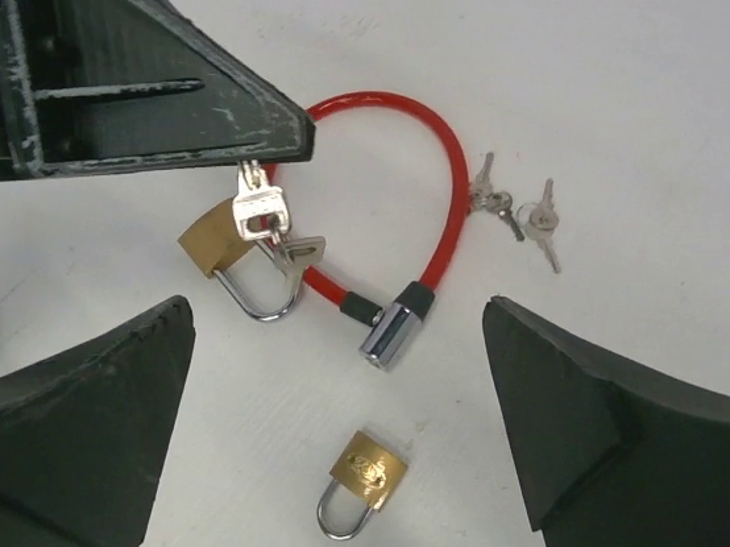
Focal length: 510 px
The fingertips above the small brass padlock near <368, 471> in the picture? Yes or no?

yes

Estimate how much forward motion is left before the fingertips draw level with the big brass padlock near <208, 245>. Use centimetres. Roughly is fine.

17 cm

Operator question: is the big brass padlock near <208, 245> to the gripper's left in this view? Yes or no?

yes

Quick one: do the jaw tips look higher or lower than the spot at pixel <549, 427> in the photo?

higher

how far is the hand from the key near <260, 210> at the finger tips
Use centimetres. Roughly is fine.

4 cm

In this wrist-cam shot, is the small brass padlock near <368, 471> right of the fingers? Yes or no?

yes

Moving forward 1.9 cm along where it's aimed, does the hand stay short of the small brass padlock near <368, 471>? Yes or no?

no

